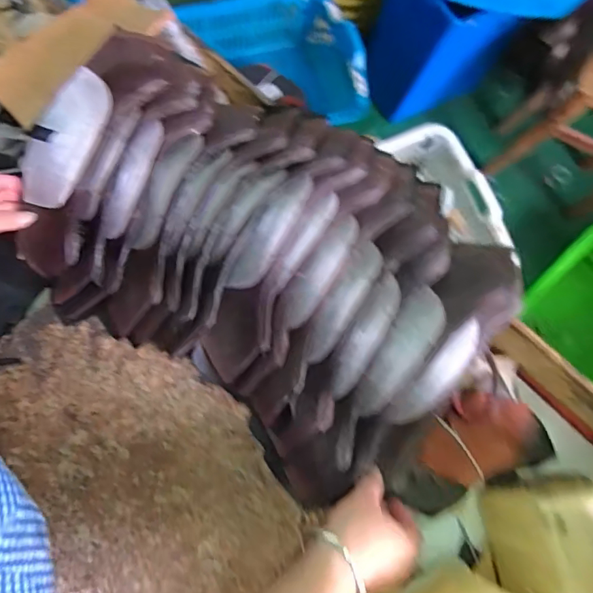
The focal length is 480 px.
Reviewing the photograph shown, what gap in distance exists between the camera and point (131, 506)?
1.546 ft

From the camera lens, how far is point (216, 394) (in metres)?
0.508

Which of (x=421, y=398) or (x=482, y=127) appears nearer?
(x=421, y=398)

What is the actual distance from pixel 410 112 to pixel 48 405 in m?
1.378

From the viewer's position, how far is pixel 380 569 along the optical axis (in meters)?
0.409

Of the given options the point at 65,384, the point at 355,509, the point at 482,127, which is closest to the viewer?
the point at 355,509

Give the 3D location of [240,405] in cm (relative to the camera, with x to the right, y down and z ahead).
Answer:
(-6.2, 10.9, 51.1)

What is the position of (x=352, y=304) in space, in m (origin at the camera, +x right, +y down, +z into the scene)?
(0.051, 0.005, 0.486)

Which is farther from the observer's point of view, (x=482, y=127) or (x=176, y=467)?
(x=482, y=127)

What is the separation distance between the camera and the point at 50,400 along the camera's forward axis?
0.478 meters

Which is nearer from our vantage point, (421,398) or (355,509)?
(355,509)

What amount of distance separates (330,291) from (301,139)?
0.564 ft

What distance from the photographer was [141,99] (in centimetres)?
46.2

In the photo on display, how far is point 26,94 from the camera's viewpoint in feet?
1.650

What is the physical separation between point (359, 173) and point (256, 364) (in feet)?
0.748

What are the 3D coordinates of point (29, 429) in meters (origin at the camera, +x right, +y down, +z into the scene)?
(-0.268, 0.130, 0.469)

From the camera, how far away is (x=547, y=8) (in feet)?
3.315

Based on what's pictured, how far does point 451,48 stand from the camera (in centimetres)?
115.7

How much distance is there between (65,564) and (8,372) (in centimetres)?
18.6

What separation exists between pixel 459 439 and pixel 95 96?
50.2 centimetres

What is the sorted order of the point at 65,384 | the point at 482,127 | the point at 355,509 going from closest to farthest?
1. the point at 355,509
2. the point at 65,384
3. the point at 482,127

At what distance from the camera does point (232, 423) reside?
1.661 feet

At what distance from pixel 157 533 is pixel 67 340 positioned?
20.8 centimetres
